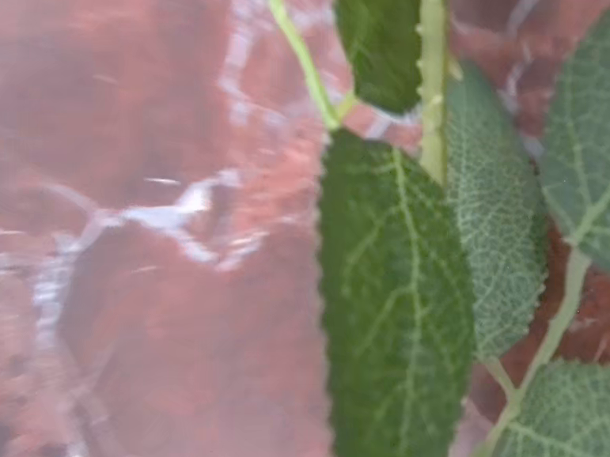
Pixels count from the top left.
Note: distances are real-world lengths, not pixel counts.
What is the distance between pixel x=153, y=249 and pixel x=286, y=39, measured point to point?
Best guess: 0.064 m.
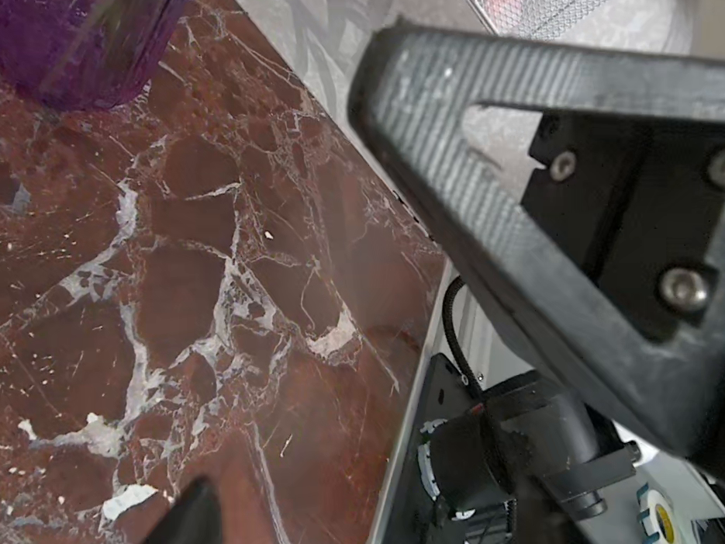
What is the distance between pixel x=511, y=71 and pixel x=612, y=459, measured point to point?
Best guess: 0.322 m.
